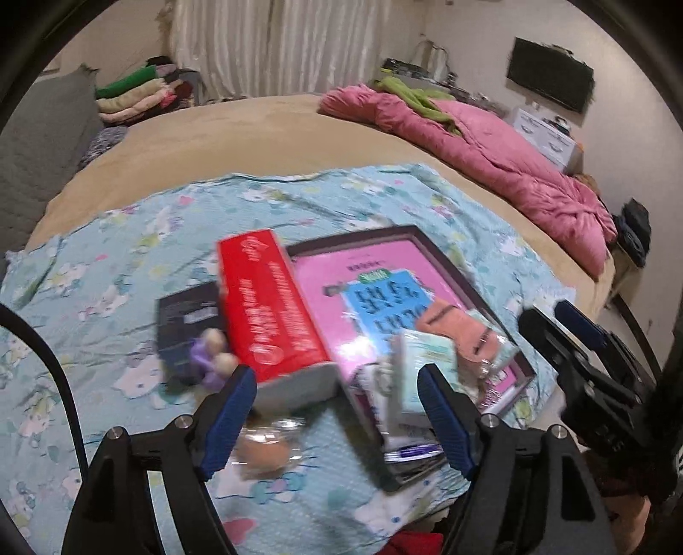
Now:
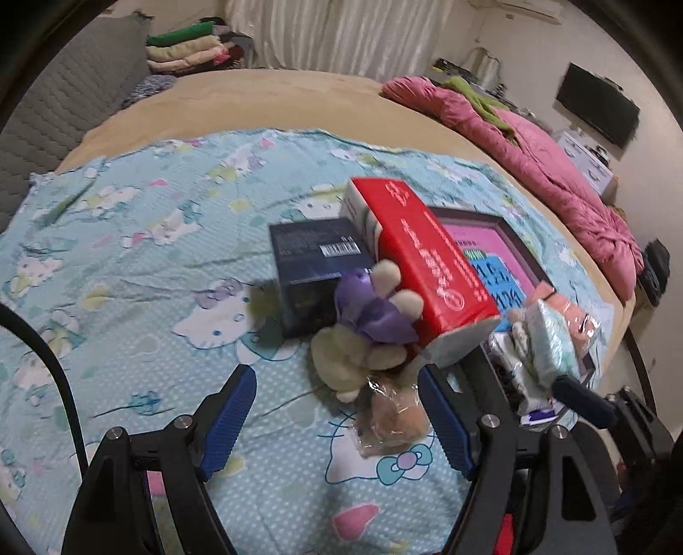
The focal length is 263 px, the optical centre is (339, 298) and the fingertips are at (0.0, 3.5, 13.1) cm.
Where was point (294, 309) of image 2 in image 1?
[175, 367]
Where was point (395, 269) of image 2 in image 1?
[215, 335]
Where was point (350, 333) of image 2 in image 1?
[202, 386]
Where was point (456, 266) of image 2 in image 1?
[282, 318]
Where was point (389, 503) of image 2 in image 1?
[264, 519]
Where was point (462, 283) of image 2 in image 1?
[285, 334]
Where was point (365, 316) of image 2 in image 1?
[201, 376]
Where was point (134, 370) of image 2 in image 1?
[91, 417]
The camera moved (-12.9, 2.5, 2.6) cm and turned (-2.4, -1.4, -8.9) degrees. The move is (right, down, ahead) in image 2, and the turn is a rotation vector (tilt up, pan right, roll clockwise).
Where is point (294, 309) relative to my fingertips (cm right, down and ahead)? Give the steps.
In image 1: (175, 367)
Lens distortion: too large to triangulate
Estimated depth ≈ 19.8 cm
Right of the camera = (x - centre x) · depth / focal length = (294 - 339) · 19.8 / 263 = -3.4 cm
Down from the camera = (y - centre y) · depth / focal length = (309 - 298) · 19.8 / 263 = 0.8 cm
From the fingertips = (right, down, depth) - fingertips = (-3.4, 0.8, 19.8) - (0.0, 3.5, 13.1) = (-3.4, -2.7, 6.7) cm
Would the fingertips close on that exact spot? no
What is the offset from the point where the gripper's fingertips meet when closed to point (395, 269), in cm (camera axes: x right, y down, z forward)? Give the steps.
In image 1: (215, 335)
Lens distortion: too large to triangulate
Estimated depth ≈ 16.3 cm
Right of the camera ≈ 3.6 cm
Down from the camera ≈ -1.9 cm
From the fingertips = (right, down, depth) - fingertips = (3.6, -1.9, 16.3) - (0.0, 3.5, 13.1) = (3.6, -5.4, 3.2) cm
Would the fingertips close on that exact spot? no
